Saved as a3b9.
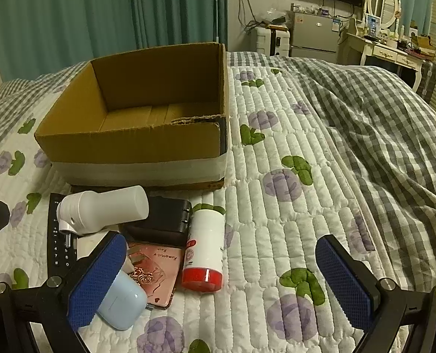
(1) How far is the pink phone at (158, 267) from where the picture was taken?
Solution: 198 millimeters.
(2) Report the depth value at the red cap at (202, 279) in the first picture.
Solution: 174 millimeters.
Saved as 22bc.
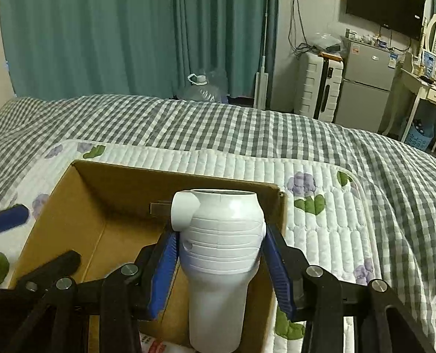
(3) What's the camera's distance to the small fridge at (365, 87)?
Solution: 1279 millimeters.
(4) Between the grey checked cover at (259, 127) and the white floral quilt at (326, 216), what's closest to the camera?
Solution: The white floral quilt.
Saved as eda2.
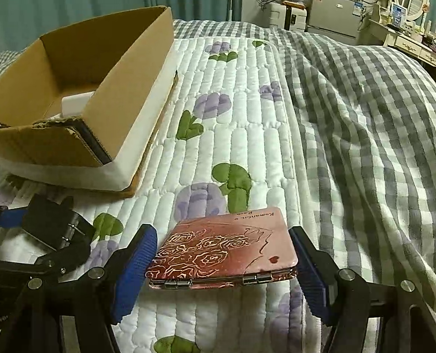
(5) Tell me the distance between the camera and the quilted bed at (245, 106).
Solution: 230 millimeters.
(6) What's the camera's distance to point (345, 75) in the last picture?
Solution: 210 millimeters.
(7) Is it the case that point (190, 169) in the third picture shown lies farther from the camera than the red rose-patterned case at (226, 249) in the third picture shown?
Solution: Yes.
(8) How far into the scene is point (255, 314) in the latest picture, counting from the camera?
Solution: 115 millimeters.
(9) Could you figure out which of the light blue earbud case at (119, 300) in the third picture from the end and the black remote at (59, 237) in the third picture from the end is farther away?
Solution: The black remote.
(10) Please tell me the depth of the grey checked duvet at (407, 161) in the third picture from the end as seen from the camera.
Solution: 194 millimeters.
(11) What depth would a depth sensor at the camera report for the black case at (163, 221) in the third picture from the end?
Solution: 212 millimeters.
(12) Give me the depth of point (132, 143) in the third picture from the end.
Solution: 201 millimeters.
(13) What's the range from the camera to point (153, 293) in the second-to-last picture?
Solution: 67 millimeters.
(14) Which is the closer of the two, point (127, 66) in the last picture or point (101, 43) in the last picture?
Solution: Point (127, 66) in the last picture.
